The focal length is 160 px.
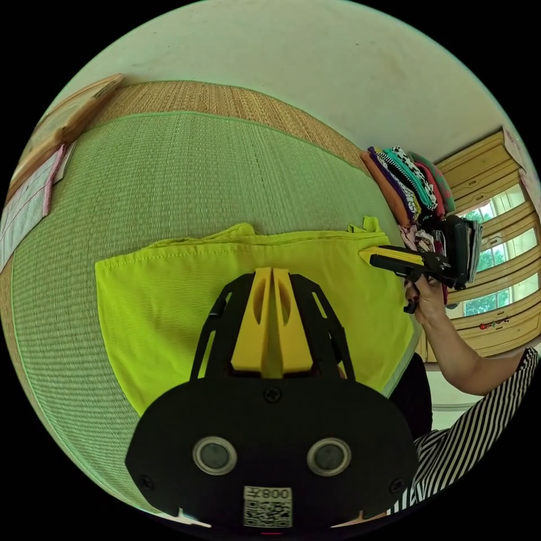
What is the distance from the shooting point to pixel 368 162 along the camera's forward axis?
3.764 ft

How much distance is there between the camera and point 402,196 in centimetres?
103.4

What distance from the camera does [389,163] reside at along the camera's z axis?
102.2 cm
